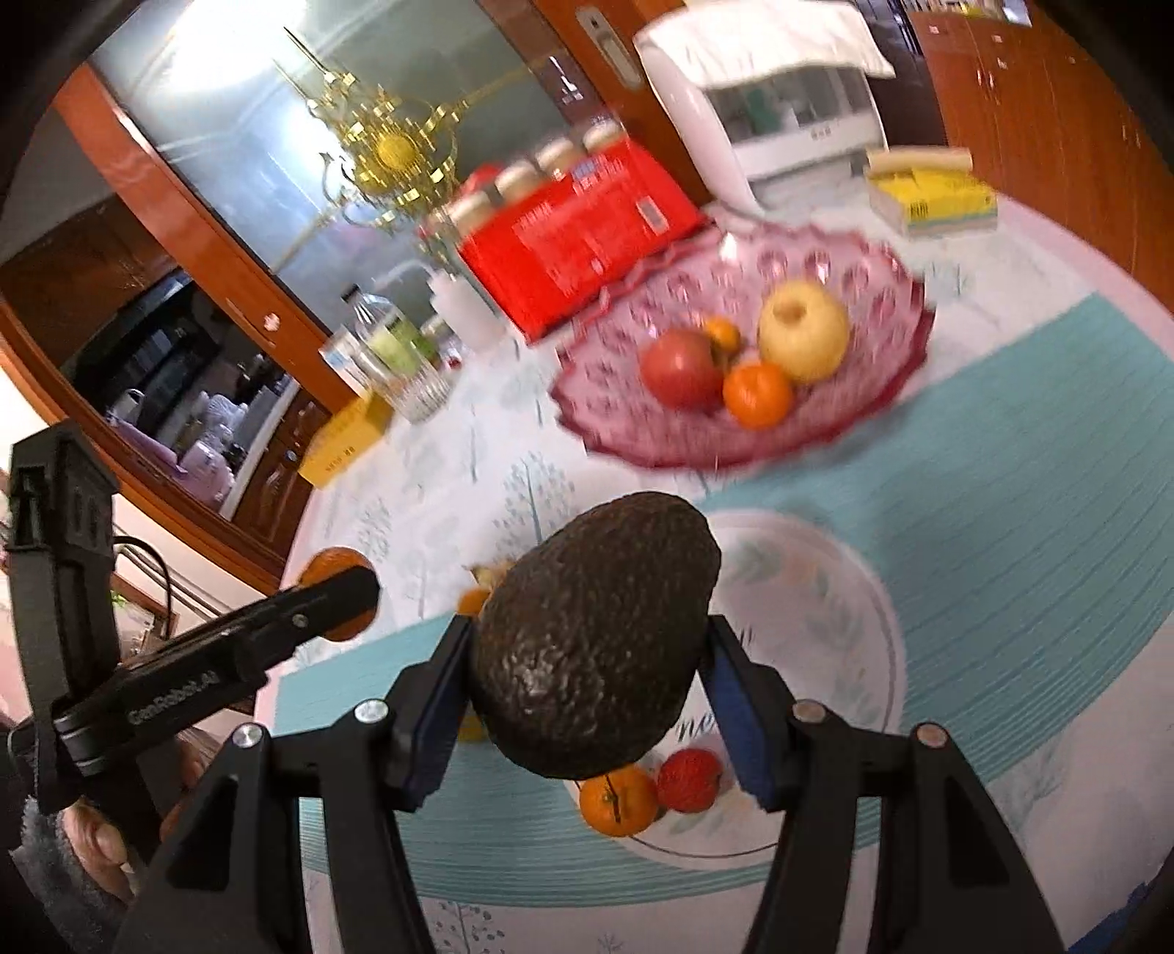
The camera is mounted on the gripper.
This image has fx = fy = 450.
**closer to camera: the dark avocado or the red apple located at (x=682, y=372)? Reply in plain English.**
Between the dark avocado and the red apple located at (x=682, y=372), the one closer to the camera is the dark avocado.

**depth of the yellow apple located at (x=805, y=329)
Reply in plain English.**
From the lens, the yellow apple located at (x=805, y=329) is about 24.7cm away.

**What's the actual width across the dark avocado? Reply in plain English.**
To grasp the dark avocado, the gripper must open about 5.3cm.

